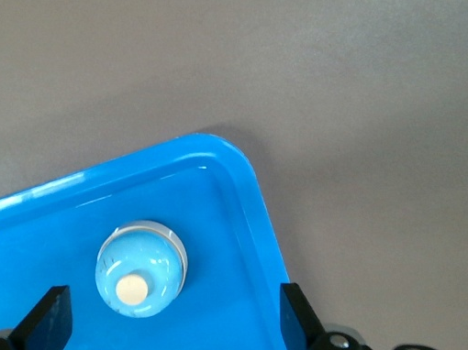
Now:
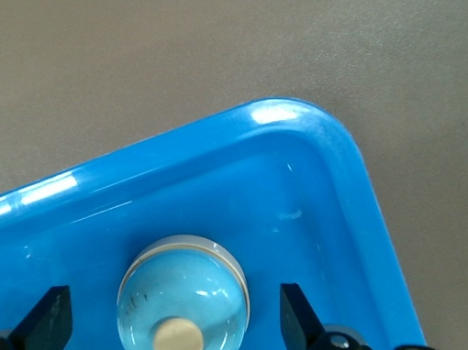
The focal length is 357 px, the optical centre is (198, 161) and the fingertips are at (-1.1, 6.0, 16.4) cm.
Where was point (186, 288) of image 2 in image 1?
[141, 257]
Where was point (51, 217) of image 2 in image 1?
[53, 206]
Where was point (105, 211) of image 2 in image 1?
[93, 201]
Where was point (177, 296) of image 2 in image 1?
[134, 261]
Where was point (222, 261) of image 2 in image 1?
[167, 240]
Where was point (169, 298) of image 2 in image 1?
[129, 262]
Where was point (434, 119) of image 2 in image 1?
[318, 145]
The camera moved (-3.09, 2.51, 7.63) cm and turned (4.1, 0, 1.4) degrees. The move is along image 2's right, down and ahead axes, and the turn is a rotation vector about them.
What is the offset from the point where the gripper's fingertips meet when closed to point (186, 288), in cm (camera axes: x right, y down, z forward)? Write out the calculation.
In image 1: (141, 257)
Lens distortion: small
Without the rotation = (141, 257) rotated by (-4.1, 0, -1.4) degrees = (142, 286)
Disparity in x = 142 - 186 = -44 px
Pixels from centre = 142 - 198 = -56 px
Depth = (focal length · move right - pixels from centre · move ahead) / disparity = (357 · (-3.09) - (-56) · 7.63) / (-44) = (-1103.13 - (-427.28)) / (-44) = -675.85 / (-44) = 15.4 cm
Right of the camera = (x - centre x) · depth / focal length = (186 - 198) · 15.4 / 357 = -0.5 cm
Down from the camera = (y - centre y) · depth / focal length = (288 - 161) · 15.4 / 357 = 5.5 cm
Offset = (right, down, depth) - fingertips = (-0.5, 5.5, 15.4) - (-1.1, 6.0, 16.4) = (0.6, -0.5, -1.0) cm
Between the fingers? yes
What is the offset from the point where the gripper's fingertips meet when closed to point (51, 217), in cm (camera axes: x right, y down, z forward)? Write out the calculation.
In image 1: (53, 206)
Lens distortion: small
Without the rotation = (53, 206) rotated by (-4.1, 0, -1.4) degrees = (53, 236)
Disparity in y = 236 - 217 = 19 px
Pixels from centre = 236 - 161 = 75 px
Depth = (focal length · move down - pixels from centre · move ahead) / disparity = (357 · 2.51 - 75 · 7.63) / 19 = (896.07 - 572.25) / 19 = 323.82 / 19 = 17.0 cm
Right of the camera = (x - centre x) · depth / focal length = (51 - 198) · 17.0 / 357 = -7.0 cm
Down from the camera = (y - centre y) · depth / focal length = (217 - 161) · 17.0 / 357 = 2.7 cm
Offset = (right, down, depth) - fingertips = (-7.0, 2.7, 17.0) - (-1.1, 6.0, 16.4) = (-5.9, -3.3, 0.6) cm
Between the fingers? no
